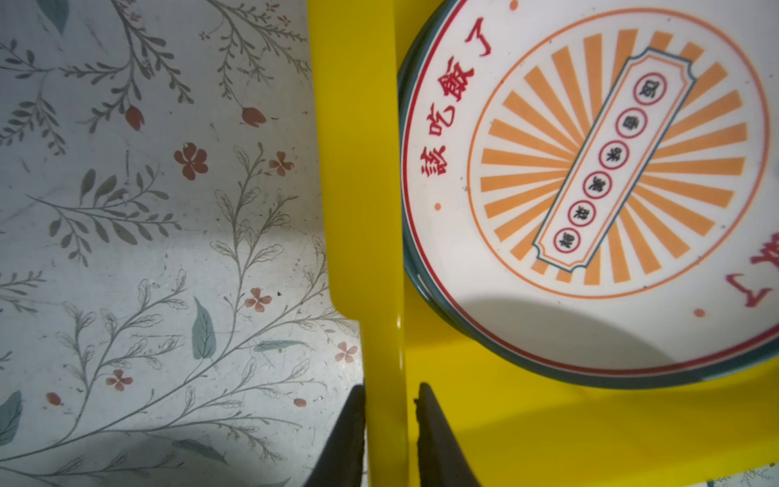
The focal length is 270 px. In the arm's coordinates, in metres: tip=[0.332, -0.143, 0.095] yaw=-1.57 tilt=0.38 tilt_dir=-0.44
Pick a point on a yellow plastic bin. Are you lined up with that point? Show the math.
Yellow plastic bin: at (542, 432)
Going straight down, the gripper lands at: (387, 402)
Error right in the image ≈ 0.067 m
Error up in the image ≈ -0.025 m
Image right, in the arm's axes = (cos(yaw), sin(yaw)) = (cos(-1.57), sin(-1.57)) = (0.001, -1.000)
Image up, in the arm's axes = (-sin(yaw), cos(yaw)) = (1.000, 0.001)
Move = error right × image right + error up × image up = 0.067 × (0.001, -1.000) + (-0.025) × (1.000, 0.001) = (-0.025, -0.067) m
Target = tip + move = (0.332, -0.143) + (-0.025, -0.067) = (0.307, -0.210) m
Length of the move = √((-0.025)² + (-0.067)²) = 0.072 m
Lined up (within 0.02 m)? 0.072 ≥ 0.02, so no
